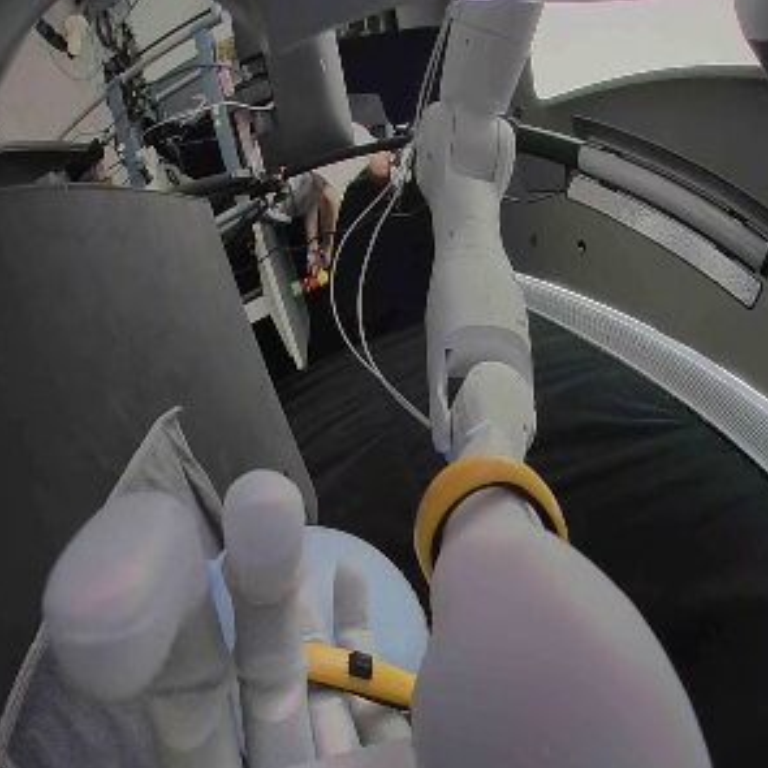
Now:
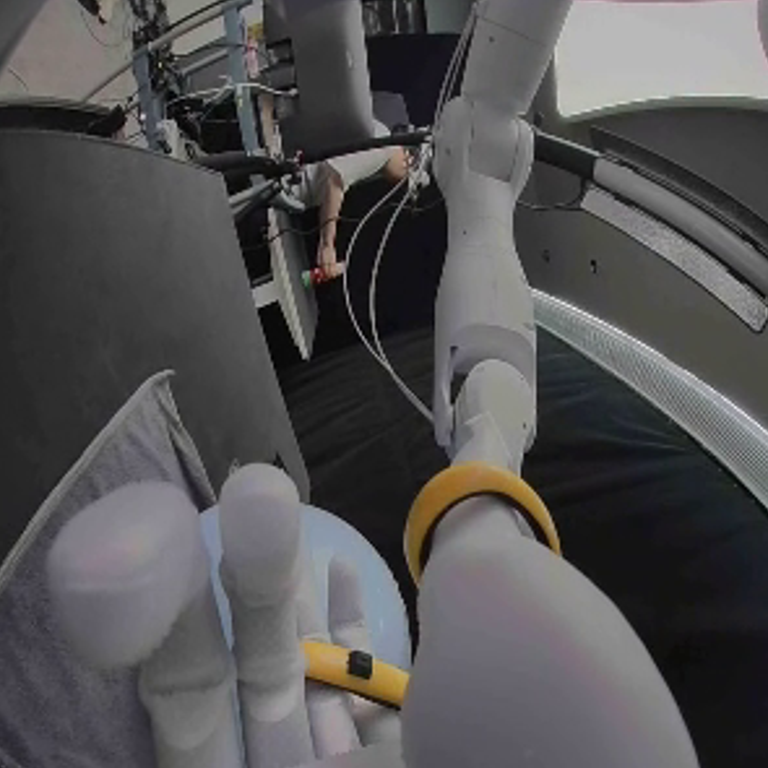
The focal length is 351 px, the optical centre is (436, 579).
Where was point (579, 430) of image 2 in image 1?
[578, 414]
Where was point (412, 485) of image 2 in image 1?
[416, 483]
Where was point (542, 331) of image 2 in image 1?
[534, 316]
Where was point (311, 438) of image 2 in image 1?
[312, 447]
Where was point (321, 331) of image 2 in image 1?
[314, 339]
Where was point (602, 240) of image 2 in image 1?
[588, 221]
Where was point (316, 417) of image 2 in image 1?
[315, 426]
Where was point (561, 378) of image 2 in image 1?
[556, 362]
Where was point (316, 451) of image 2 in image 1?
[318, 460]
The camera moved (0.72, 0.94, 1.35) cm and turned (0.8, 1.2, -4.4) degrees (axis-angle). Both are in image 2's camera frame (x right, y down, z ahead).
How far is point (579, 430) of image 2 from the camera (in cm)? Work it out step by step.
In image 1: (578, 414)
Lens distortion: too large to triangulate
Estimated depth ≈ 149.7 cm
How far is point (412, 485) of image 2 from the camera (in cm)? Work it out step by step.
In image 1: (416, 483)
Lens distortion: too large to triangulate
Estimated depth ≈ 134.4 cm
